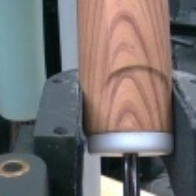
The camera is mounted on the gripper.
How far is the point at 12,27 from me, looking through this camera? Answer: Roughly 16 centimeters.
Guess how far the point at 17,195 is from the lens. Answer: Roughly 7 centimeters.
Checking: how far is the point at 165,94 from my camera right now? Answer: Roughly 10 centimeters.
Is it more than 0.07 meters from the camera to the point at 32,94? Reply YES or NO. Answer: YES.
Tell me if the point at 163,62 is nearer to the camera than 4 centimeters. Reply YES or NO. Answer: NO.
